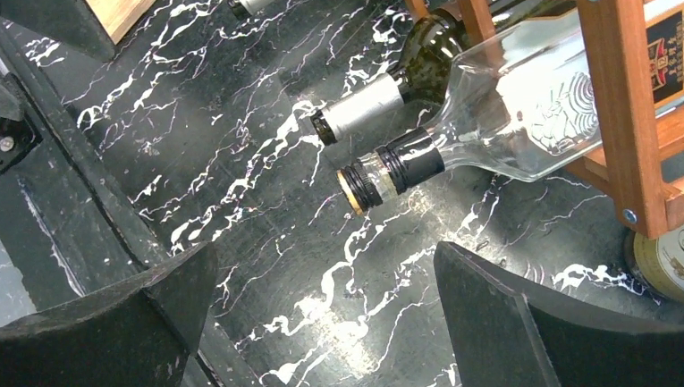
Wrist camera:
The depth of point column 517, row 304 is 86 millimeters.
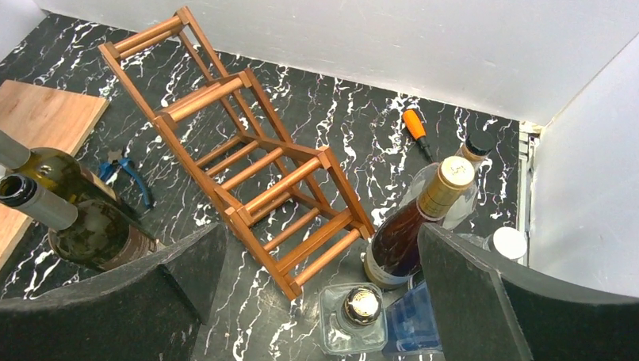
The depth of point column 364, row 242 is 576 millimeters.
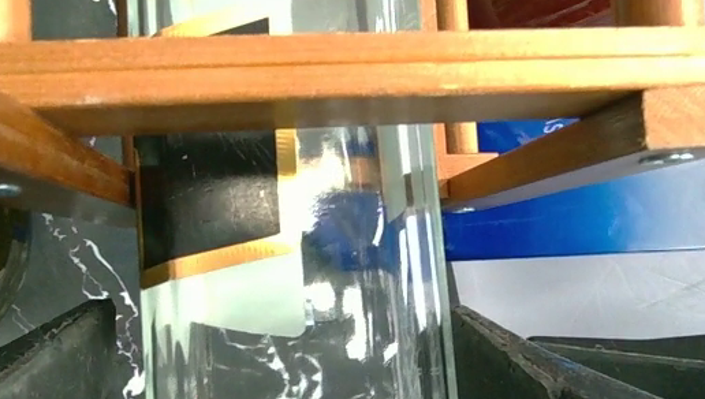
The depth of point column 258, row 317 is 109 millimeters.
